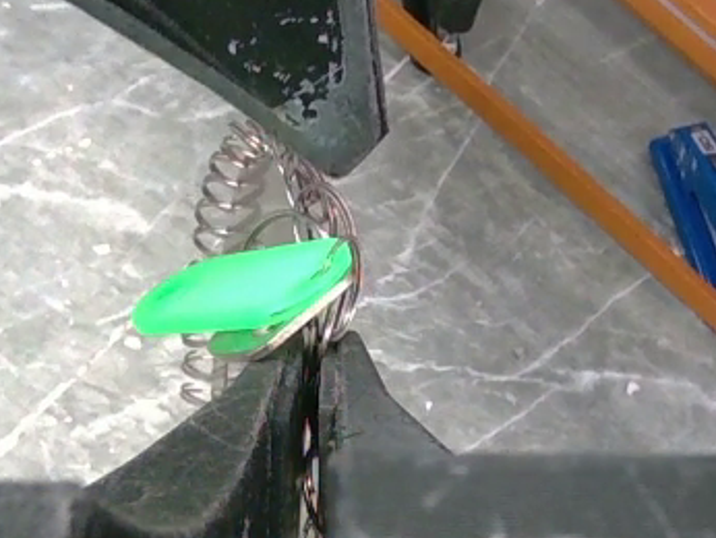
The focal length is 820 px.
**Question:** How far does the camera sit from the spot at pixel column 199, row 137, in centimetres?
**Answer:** approx. 51.4 centimetres

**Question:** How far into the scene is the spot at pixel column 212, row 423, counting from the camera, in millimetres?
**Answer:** approx. 102 millimetres

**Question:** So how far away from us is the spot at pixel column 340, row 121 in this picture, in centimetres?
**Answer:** approx. 14.3 centimetres

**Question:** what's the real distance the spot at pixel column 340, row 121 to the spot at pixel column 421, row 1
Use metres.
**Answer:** approx. 0.453 metres

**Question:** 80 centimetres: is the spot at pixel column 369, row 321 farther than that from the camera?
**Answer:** no

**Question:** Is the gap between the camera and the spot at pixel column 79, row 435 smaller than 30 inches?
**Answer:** yes

